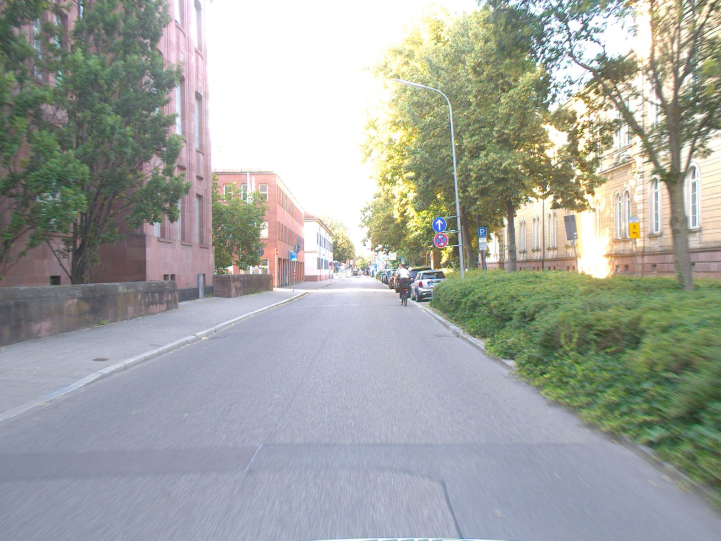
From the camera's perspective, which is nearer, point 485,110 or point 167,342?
point 167,342

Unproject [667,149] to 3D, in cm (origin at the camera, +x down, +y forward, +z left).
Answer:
(-202, 1275, -537)

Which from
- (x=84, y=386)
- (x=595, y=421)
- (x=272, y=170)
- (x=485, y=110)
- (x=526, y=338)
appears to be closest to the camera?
(x=595, y=421)

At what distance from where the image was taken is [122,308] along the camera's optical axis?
20.5m

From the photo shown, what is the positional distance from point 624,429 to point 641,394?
0.45 meters

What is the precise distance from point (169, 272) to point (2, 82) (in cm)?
1541

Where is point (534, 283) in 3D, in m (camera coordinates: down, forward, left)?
(0.33, 19.30, -4.58)

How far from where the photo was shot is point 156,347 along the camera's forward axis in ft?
50.0

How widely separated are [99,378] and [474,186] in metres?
22.1

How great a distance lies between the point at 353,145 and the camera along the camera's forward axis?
2179 inches

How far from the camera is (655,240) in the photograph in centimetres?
4590

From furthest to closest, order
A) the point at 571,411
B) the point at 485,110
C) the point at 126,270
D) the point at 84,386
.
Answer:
1. the point at 485,110
2. the point at 126,270
3. the point at 84,386
4. the point at 571,411

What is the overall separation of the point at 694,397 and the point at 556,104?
442 inches

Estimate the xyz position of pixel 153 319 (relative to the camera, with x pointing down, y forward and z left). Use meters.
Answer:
(1.37, 21.73, 6.06)

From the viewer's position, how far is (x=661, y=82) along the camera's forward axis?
504 inches

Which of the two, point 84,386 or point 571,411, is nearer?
point 571,411

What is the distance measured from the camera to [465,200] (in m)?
37.7

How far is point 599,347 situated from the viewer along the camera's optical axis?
944 cm

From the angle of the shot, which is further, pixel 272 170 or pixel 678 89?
pixel 272 170

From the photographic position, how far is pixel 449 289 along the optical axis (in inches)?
954

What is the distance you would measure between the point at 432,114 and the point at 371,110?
17382mm

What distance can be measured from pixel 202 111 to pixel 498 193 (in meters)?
15.0

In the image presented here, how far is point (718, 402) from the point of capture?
526 centimetres
